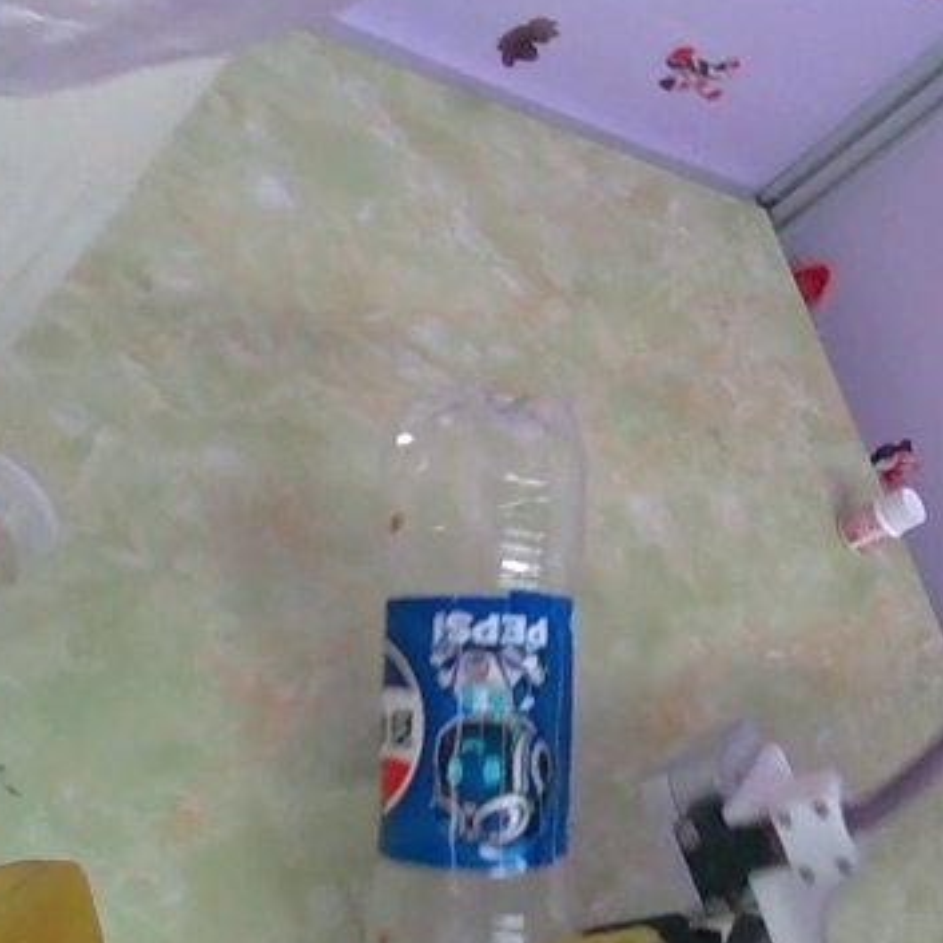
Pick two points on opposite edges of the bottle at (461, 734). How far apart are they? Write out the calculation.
True span ~ 5.6 cm
Opposite edges: (384, 733), (573, 737)
Span in the image = sqrt((573 - 384)**2 + (737 - 733)**2) = 189 px
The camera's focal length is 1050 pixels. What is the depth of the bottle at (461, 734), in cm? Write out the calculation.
Depth = focal length * true span / span in the image = 1050 * 5.6 / 189 = 31.1 cm
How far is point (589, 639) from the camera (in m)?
0.494
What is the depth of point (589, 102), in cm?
71.8
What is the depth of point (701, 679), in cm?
53.7
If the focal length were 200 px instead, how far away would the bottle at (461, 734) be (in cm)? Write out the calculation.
Depth = focal length * true span / span in the image = 200 * 5.6 / 189 = 5.9 cm
